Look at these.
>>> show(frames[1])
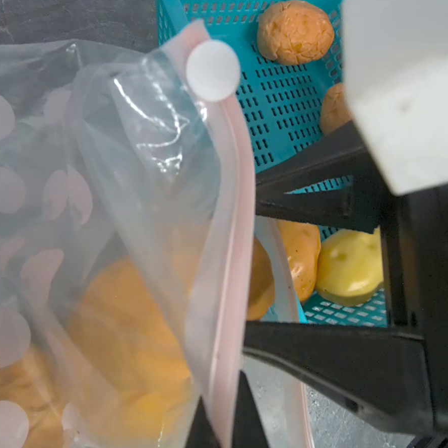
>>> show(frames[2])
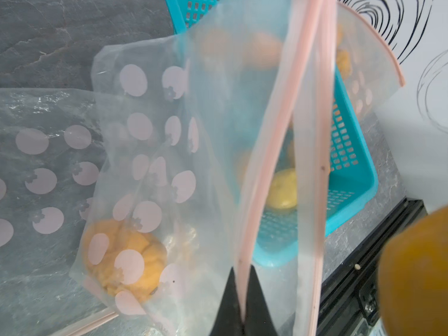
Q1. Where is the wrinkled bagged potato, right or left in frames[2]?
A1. Left

